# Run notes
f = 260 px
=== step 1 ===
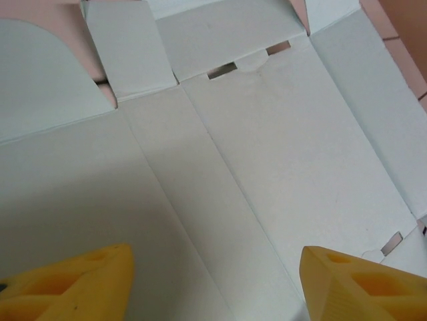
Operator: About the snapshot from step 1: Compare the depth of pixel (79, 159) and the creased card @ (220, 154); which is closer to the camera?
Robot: Pixel (79, 159) is in front.
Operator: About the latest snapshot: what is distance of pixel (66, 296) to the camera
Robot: It's about 60 millimetres away.
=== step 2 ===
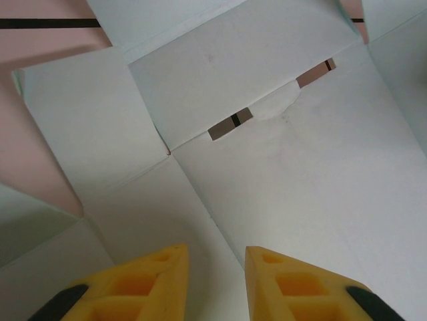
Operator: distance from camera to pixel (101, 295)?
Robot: It's roughly 61 millimetres from the lens.
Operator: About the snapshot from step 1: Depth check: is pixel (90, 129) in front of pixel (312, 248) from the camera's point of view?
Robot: No.
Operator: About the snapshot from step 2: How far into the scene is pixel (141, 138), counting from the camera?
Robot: Roughly 103 millimetres from the viewpoint.
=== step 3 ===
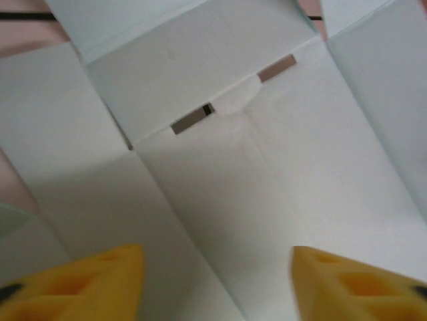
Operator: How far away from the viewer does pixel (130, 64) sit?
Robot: 118 millimetres.
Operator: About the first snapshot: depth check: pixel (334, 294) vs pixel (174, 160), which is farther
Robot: pixel (174, 160)
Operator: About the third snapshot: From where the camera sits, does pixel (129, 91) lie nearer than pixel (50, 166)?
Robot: No.
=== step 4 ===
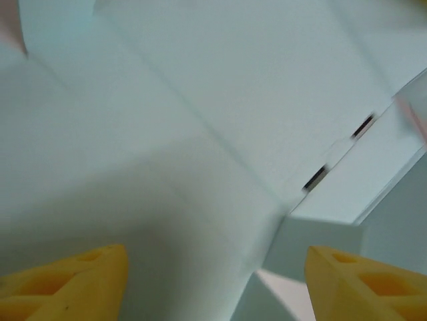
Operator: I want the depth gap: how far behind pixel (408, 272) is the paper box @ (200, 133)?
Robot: Close to 70 millimetres.
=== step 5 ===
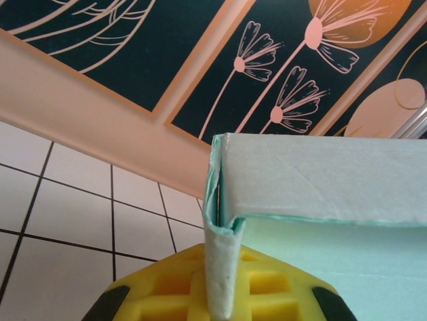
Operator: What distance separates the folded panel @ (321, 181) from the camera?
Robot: Somewhere near 54 millimetres.
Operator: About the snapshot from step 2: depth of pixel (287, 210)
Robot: 126 millimetres or so.
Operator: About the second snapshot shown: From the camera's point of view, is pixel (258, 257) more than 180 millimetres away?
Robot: No.
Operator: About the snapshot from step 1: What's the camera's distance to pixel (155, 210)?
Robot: It's 114 millimetres away.
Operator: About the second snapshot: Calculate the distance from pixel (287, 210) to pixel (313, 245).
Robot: 25 millimetres
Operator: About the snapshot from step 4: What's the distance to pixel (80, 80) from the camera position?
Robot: 113 millimetres or so.
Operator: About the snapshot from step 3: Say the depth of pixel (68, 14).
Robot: 108 millimetres from the camera.
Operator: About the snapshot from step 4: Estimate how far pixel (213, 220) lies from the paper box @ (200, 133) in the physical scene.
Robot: I get 46 millimetres.
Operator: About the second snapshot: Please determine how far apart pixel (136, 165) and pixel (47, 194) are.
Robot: It comes to 30 millimetres.
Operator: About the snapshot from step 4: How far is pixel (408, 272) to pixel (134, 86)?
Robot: The distance is about 125 millimetres.
